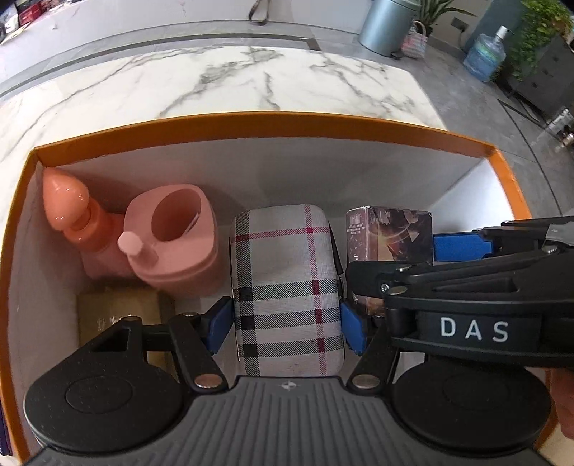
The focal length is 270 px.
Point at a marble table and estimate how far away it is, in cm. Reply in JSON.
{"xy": [215, 82], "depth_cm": 26.5}
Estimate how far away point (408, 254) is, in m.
0.145
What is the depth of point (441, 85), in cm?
117.2
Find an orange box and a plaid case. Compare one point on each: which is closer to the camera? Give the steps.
Orange box: pixel (273, 125), depth ≈ 11.4 cm
Plaid case: pixel (287, 287), depth ≈ 13.6 cm
Compare the depths: 11.4 < 13.6
Closer to the camera: orange box
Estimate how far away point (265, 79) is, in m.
0.281
